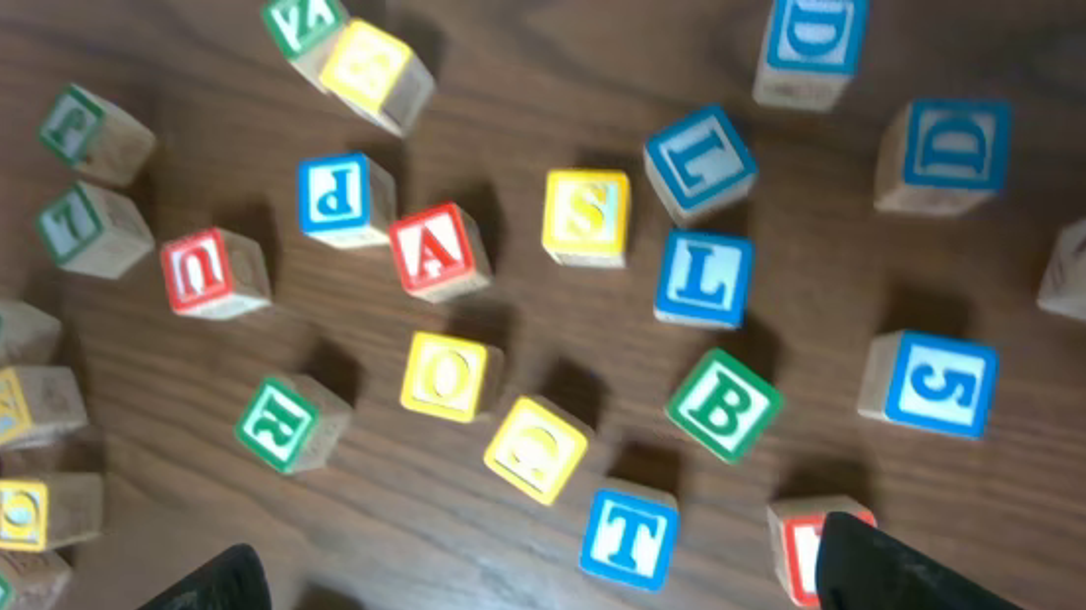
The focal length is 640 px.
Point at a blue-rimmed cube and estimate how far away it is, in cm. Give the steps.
Pixel: (927, 390)
Endpoints: (920, 427), (938, 336)
Apparent span = √((938 − 920)² + (427 − 336)²) = 93 px
Actual span ≈ 3.1 cm
Depth = focal length × actual span ÷ apparent span = 640 × 3.1 ÷ 93 = 21.3 cm
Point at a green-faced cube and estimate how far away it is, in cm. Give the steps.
Pixel: (298, 416)
Endpoints: (252, 399), (333, 448)
Apparent span = √((333 − 252)² + (448 − 399)²) = 95 px
Actual span ≈ 3.9 cm
Depth = focal length × actual span ÷ apparent span = 640 × 3.9 ÷ 95 = 26.3 cm
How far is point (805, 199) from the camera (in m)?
0.248
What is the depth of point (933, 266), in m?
0.237
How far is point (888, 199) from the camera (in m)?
0.232
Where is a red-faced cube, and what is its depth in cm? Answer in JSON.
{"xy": [437, 246], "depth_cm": 24.7}
